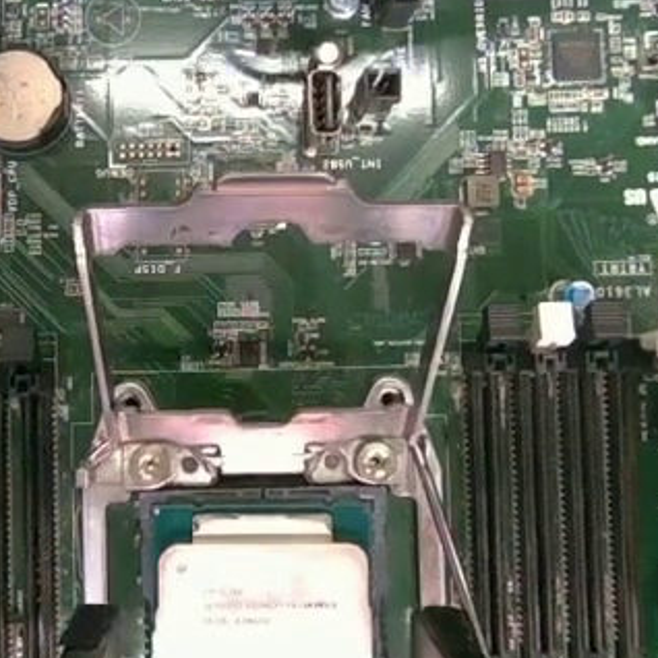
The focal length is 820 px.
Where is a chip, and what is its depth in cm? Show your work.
Position in the image: (578, 48)
Edges: (576, 30), (576, 83)
Span in the image = 83 - 30 = 53 px
Real span: about 1.2 cm
Distance = focal length * real span / span in the image = 820 * 1.2 / 53 = 18.6 cm
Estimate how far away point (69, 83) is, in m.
0.180
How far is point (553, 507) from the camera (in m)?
0.171
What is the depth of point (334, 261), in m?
0.177
